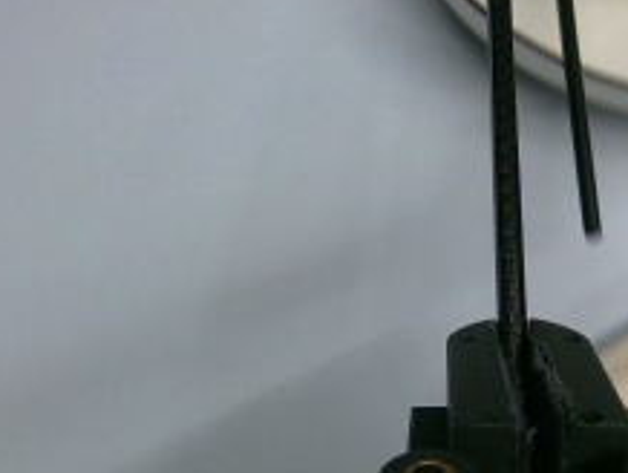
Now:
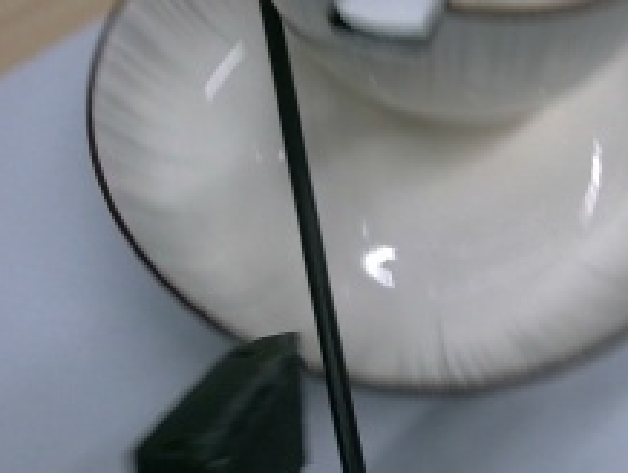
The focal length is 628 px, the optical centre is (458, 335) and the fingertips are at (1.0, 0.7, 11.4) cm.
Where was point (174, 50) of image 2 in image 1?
out of view
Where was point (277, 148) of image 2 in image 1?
out of view
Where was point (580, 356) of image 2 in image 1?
out of view
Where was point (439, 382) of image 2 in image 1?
out of view
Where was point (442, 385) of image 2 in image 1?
out of view
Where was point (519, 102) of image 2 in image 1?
out of view
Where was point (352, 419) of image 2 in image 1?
[582, 95]
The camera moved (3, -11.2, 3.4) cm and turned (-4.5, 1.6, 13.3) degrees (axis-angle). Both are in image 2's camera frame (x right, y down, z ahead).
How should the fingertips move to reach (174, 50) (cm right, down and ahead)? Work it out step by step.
Match in image 1: out of view, so can't triangulate
Depth ≈ 18.6 cm
Right of the camera = (x - centre x) × depth / focal length = (174 - 458) × 18.6 / 628 = -8.4 cm
Down from the camera = (y - centre y) × depth / focal length = (50 - 335) × 18.6 / 628 = -8.4 cm
From the fingertips = (right, down, depth) - fingertips = (-8.4, -8.4, 18.6) - (1.0, 0.7, 11.4) = (-9.4, -9.1, 7.2) cm
Between the fingers? no
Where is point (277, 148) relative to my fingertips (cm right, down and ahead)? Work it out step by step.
Match in image 1: out of view, so can't triangulate
Depth ≈ 19.2 cm
Right of the camera = (x - centre x) × depth / focal length = (277 - 458) × 19.2 / 628 = -5.5 cm
Down from the camera = (y - centre y) × depth / focal length = (148 - 335) × 19.2 / 628 = -5.7 cm
From the fingertips = (right, down, depth) - fingertips = (-5.5, -5.7, 19.2) - (1.0, 0.7, 11.4) = (-6.5, -6.4, 7.8) cm
Between the fingers? no
